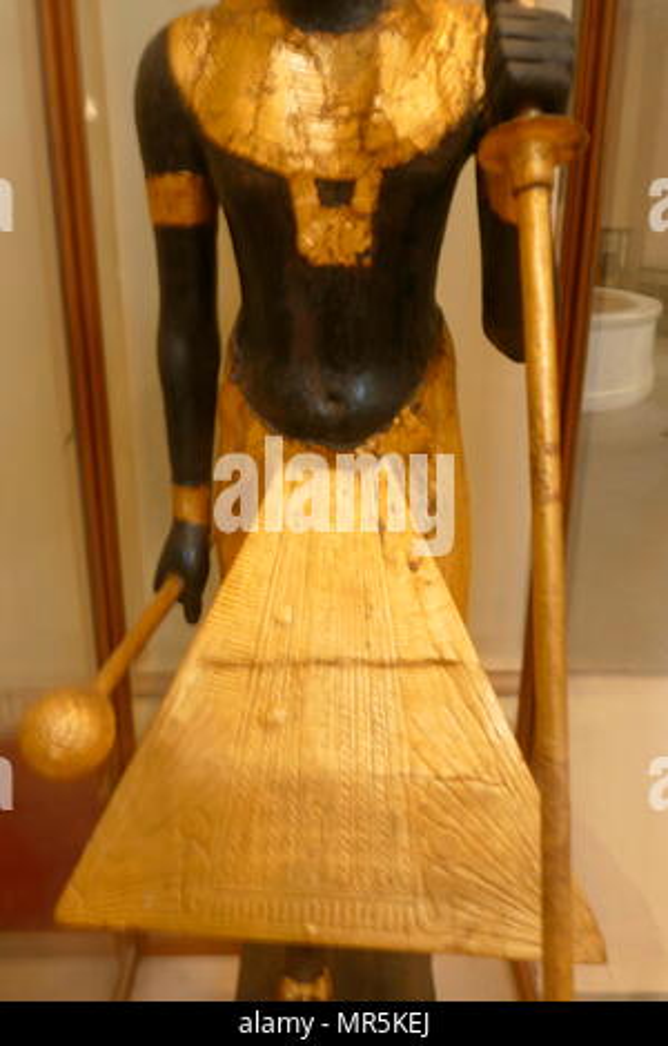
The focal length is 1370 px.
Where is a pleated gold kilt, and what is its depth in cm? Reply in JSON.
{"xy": [397, 439], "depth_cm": 213.0}
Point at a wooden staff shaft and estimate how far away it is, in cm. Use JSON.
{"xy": [551, 586], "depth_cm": 160.5}
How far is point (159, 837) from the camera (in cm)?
177.4
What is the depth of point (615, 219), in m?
2.658
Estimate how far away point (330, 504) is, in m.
2.104
